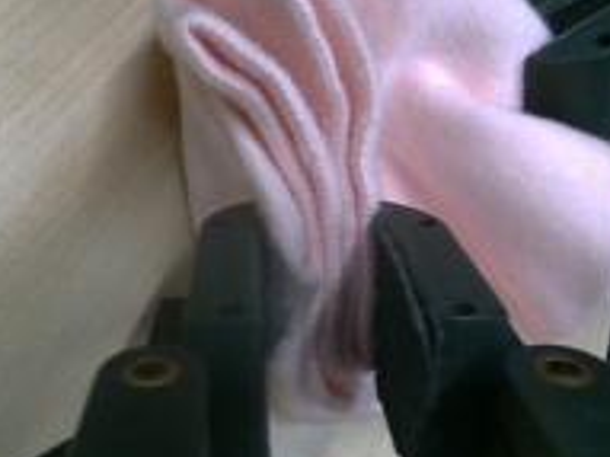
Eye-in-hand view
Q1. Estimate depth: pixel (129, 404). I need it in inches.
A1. 2.4 in

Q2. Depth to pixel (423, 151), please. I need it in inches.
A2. 4.0 in

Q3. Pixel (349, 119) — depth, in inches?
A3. 3.7 in

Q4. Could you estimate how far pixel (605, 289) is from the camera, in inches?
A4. 4.0 in

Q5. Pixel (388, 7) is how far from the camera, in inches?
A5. 4.3 in

